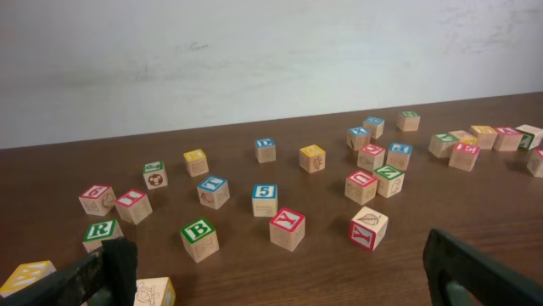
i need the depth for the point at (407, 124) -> Around 53.7 cm.
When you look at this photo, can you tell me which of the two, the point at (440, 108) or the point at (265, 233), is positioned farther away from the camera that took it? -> The point at (440, 108).
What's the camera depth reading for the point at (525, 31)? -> Around 61.3 cm.
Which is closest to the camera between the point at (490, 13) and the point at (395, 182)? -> The point at (395, 182).
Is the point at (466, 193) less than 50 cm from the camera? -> Yes.
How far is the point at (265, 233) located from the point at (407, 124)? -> Around 37.5 cm.
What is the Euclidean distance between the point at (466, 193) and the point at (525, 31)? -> Around 50.7 cm.
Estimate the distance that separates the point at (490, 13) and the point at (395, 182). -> Around 50.2 cm.
